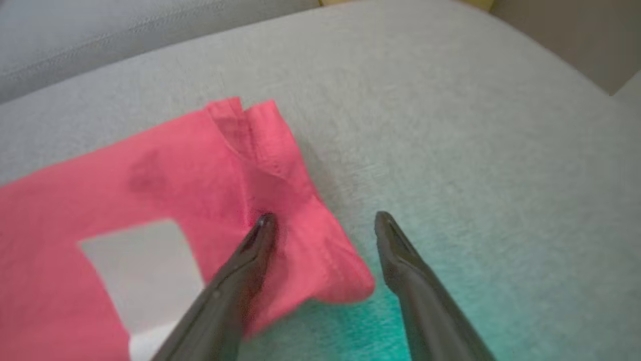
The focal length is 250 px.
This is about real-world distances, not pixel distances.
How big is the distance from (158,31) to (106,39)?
2.75 inches

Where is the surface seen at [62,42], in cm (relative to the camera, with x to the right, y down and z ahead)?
(-35.3, -21.6, 31.2)

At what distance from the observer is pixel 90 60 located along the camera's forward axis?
32.6cm

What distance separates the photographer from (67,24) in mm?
316

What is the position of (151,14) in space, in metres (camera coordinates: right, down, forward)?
(-0.237, -0.261, 0.331)

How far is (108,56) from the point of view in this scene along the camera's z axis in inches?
12.95

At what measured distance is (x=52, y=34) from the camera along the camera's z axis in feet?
1.022

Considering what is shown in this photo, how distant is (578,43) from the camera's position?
370 mm

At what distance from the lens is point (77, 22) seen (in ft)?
1.041

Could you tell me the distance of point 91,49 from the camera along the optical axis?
32.1 centimetres

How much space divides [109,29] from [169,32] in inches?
3.04

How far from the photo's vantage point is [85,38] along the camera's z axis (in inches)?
12.45

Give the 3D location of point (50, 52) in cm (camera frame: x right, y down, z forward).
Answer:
(-36.8, -20.2, 31.0)

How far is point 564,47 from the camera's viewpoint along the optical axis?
0.391m
